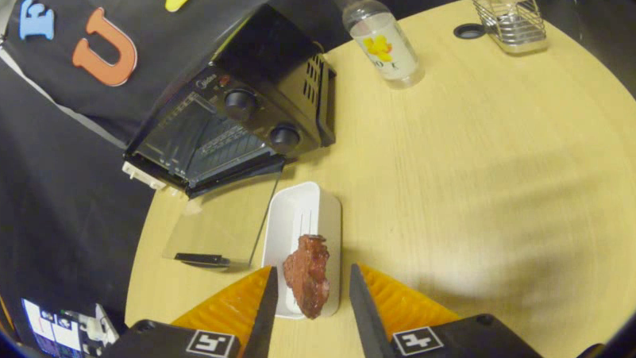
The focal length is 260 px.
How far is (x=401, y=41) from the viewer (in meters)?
0.265

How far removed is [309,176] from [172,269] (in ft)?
1.368

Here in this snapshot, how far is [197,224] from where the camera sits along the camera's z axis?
0.482m

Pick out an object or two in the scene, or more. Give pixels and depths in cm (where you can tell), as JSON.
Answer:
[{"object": "wire basket", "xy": [508, 21]}, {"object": "open oven", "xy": [242, 108], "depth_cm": 26.3}, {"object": "clear bottle", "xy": [381, 40]}, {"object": "white tray", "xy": [299, 211], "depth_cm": 31.0}]

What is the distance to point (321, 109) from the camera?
1.178 ft

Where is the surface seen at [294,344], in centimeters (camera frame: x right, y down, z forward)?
(-2.3, 21.1, 23.1)

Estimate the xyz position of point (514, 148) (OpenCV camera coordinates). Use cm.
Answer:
(19.5, -3.1, 19.7)

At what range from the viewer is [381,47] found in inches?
10.56

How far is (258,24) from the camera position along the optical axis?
1.005 ft

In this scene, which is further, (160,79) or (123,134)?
(123,134)

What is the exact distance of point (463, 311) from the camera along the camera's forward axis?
15.9 centimetres

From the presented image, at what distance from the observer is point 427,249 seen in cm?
21.1

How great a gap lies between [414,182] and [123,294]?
131.9cm

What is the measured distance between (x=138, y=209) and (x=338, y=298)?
1195mm

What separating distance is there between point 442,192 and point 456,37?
30.1cm

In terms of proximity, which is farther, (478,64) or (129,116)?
(129,116)

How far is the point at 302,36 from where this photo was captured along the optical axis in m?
0.408

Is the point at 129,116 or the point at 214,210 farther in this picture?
the point at 129,116
